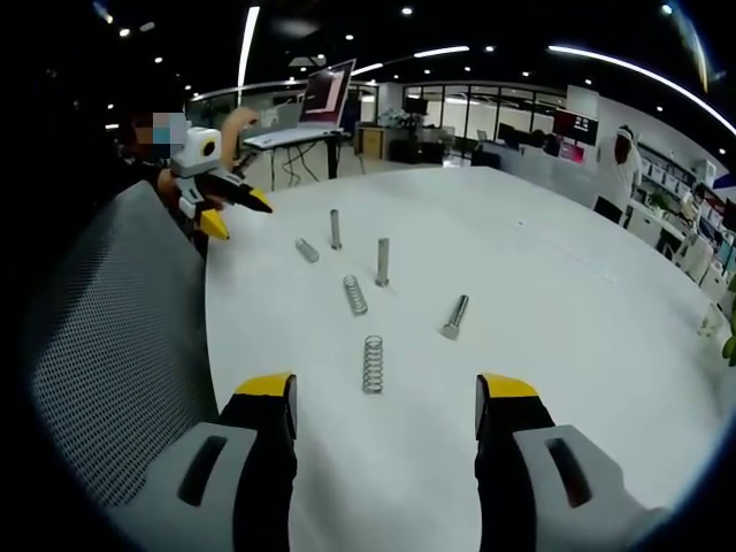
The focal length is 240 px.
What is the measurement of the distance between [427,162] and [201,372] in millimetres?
5240

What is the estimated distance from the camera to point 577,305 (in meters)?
0.260

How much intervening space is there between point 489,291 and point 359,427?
224mm

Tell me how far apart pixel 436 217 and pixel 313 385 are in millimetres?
400

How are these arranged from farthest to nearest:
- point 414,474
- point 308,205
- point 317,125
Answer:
1. point 317,125
2. point 308,205
3. point 414,474

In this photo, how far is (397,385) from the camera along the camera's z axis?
185 mm

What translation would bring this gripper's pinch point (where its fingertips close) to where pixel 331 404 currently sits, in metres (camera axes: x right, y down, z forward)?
(-0.040, 0.041, 0.044)

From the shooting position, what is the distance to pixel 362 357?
0.210 m

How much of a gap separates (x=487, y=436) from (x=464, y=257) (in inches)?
12.24

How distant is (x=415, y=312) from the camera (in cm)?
25.8

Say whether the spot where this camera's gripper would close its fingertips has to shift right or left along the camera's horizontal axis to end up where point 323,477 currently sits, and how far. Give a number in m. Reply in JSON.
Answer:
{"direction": "left", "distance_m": 0.040}

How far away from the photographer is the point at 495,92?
3743mm

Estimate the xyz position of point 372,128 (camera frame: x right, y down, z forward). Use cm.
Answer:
(-11.4, -308.5, 456.3)

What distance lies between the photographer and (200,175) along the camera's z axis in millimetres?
264

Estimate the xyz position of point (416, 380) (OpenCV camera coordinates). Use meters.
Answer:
(0.033, 0.090, 0.190)

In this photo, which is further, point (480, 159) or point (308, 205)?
point (480, 159)

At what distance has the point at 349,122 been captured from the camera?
4.888 m

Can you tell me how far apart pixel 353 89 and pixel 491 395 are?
21.649ft

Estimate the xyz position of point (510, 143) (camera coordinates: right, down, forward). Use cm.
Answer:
(222.6, -217.6, 323.8)

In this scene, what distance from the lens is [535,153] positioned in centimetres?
96.1

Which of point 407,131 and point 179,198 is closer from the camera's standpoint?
point 179,198

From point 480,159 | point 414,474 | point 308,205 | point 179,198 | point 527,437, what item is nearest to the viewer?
point 527,437

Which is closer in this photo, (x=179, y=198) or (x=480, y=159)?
(x=179, y=198)

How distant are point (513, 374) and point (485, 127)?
5.592 meters

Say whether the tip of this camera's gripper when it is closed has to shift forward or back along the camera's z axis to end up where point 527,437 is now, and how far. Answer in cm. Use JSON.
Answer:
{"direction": "back", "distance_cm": 7.3}

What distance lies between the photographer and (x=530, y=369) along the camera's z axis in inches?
7.41

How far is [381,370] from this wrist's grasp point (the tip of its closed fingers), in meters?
0.074
